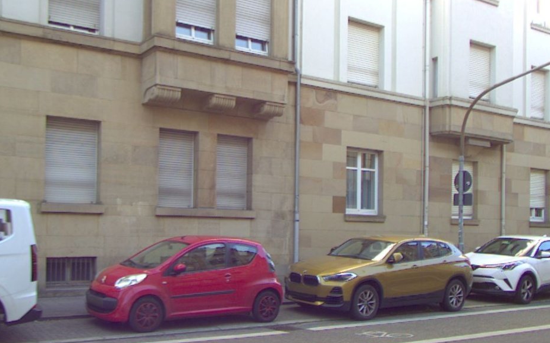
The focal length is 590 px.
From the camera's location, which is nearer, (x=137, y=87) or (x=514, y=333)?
(x=514, y=333)

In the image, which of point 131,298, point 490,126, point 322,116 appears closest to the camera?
point 131,298

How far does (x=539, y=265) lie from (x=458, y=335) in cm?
732

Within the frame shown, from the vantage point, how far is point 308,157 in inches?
626

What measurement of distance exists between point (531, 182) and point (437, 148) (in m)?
5.50

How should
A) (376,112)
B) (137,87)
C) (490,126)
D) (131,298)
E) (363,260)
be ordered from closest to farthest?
(131,298) < (363,260) < (137,87) < (376,112) < (490,126)

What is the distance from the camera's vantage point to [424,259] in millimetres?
12281

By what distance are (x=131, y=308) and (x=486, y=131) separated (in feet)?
47.7

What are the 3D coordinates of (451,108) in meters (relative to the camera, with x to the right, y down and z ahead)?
(5.24, -1.77, 18.72)

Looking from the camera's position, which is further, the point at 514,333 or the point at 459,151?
the point at 459,151

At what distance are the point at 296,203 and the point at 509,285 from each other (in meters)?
5.35

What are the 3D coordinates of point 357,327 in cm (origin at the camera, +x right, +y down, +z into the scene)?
(129, 239, 940)

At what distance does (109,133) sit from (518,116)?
15195 millimetres

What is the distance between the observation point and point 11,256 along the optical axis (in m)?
7.45

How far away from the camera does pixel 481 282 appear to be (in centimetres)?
1439

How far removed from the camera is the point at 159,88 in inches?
496

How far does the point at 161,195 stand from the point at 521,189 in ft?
45.8

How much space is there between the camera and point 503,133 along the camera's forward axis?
20285mm

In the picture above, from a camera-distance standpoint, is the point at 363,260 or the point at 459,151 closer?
the point at 363,260

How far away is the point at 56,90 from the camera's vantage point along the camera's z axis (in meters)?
11.9

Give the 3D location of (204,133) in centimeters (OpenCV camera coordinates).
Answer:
(-170, -88, 1399)

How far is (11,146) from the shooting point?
1119 cm

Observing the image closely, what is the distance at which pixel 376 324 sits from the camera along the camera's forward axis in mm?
9723
